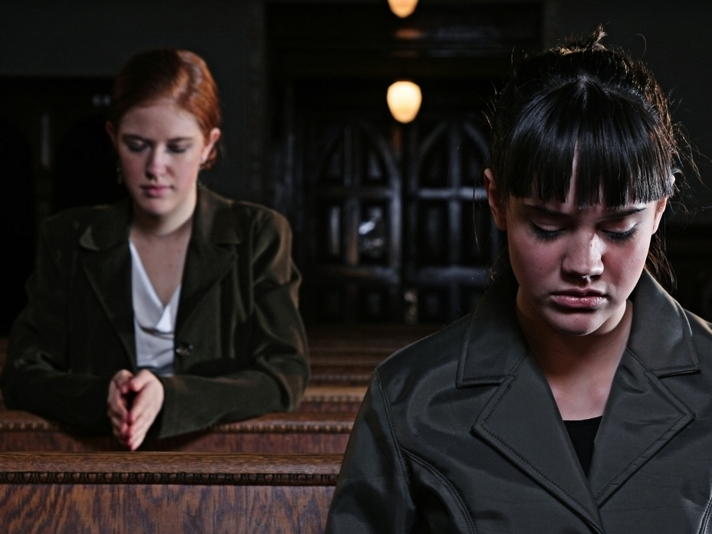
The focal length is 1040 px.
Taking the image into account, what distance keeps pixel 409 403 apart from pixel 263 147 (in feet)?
25.7

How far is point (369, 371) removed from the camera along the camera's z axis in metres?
3.49

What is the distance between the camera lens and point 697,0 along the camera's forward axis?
28.6 feet

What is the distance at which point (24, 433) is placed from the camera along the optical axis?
2.22 metres

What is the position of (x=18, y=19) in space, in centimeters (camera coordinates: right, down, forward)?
(-286, -210, 893)

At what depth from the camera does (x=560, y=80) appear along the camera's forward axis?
1.22 m

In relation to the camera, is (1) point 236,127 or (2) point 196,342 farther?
(1) point 236,127

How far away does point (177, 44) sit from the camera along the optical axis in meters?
8.94

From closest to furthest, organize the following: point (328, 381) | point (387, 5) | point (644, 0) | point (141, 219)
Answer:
point (141, 219) → point (328, 381) → point (387, 5) → point (644, 0)

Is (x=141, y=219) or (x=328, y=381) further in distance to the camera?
(x=328, y=381)

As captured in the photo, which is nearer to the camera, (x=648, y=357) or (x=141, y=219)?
(x=648, y=357)

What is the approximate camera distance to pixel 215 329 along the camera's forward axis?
90.9 inches

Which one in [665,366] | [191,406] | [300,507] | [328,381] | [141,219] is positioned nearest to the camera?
[665,366]

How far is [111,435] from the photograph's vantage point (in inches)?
85.2

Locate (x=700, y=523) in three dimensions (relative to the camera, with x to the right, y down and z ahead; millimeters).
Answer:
(396, 296, 1183)

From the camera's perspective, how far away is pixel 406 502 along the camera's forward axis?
1.24 meters

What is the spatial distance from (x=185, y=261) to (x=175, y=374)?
0.25 meters

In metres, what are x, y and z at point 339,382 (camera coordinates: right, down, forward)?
(-0.05, 0.35, 3.11)

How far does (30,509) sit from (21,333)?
2.36ft

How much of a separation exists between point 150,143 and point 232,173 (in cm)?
676

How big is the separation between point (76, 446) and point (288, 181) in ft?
24.8

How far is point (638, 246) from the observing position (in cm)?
118

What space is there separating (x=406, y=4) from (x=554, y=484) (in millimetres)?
6059
